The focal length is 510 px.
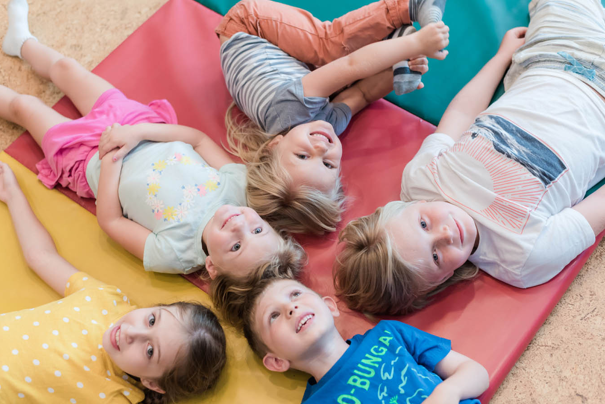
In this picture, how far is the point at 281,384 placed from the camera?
1380 mm

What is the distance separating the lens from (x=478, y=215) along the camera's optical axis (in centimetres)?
136

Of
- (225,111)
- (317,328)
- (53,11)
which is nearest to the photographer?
(317,328)

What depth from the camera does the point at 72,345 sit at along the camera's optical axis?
1.33 meters

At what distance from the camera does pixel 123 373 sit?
136 cm

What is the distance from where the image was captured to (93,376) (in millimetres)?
1316

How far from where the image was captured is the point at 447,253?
1295 millimetres

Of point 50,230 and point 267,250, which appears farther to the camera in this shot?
point 50,230

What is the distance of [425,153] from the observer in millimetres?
1508

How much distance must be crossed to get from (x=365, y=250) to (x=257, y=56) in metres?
0.76

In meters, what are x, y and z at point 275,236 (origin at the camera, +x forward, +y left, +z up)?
(1.43, 0.08, -0.10)

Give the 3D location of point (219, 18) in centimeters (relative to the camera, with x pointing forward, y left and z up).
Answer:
(197, 32, 71)

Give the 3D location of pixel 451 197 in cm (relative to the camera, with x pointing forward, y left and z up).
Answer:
(140, -41, 1)

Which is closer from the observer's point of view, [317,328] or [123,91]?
[317,328]

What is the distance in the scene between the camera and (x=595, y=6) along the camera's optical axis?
1.59 meters

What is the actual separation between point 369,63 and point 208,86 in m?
0.63

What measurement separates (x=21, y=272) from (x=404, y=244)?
1.16 m

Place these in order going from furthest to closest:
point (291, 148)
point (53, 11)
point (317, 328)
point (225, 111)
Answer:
point (53, 11) > point (225, 111) > point (291, 148) > point (317, 328)

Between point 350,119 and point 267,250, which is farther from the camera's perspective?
point 350,119

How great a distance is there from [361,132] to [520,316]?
0.76 metres

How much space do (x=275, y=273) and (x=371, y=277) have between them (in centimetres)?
26

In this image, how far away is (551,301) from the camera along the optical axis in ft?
4.59

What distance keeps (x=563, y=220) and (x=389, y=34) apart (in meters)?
0.80
